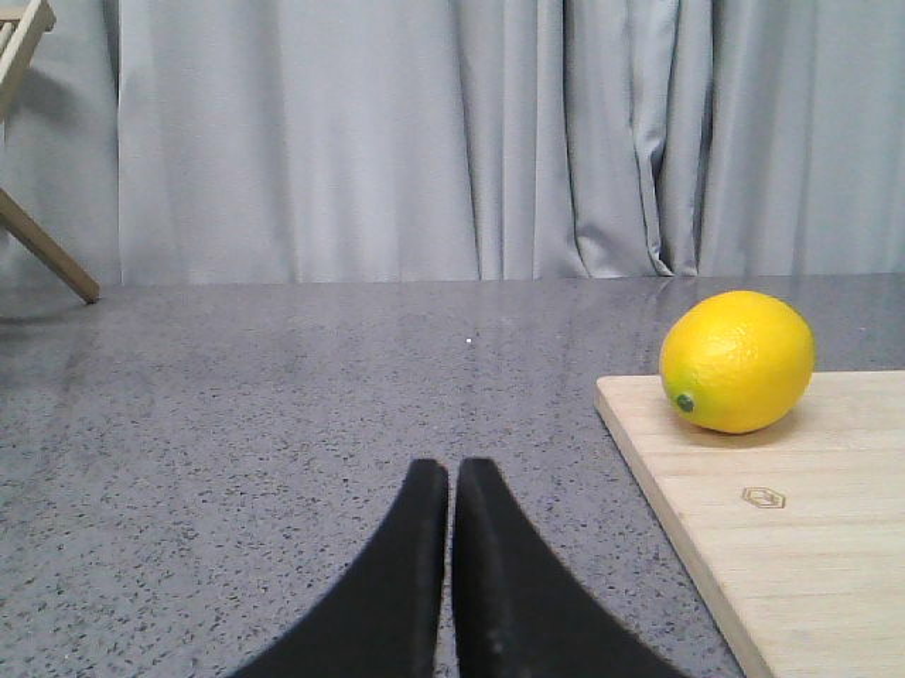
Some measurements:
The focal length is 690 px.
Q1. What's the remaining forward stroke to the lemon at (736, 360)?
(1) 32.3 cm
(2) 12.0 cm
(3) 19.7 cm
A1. 3

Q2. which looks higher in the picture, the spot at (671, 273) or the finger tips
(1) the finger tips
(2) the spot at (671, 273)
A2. 2

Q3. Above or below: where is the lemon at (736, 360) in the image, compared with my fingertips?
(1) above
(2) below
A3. 1

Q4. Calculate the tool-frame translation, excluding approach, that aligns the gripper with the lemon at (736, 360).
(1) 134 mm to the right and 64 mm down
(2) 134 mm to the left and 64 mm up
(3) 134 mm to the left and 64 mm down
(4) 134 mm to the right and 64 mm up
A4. 1

